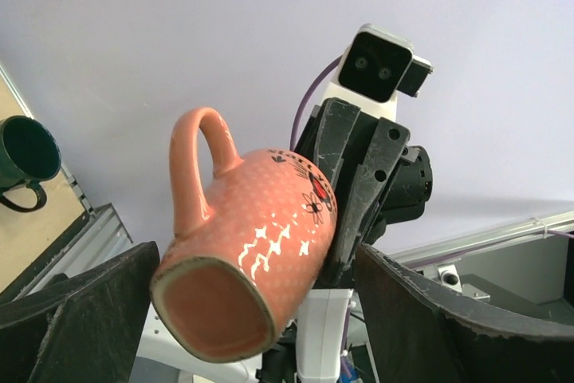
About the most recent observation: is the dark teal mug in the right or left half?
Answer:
left
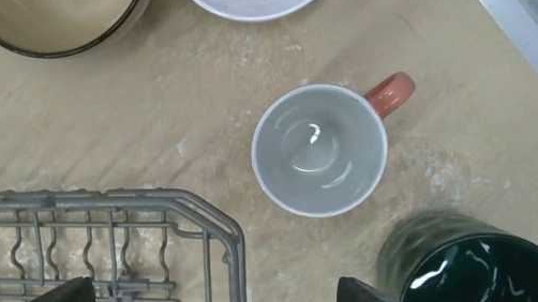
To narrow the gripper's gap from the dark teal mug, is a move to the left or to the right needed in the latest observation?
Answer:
right
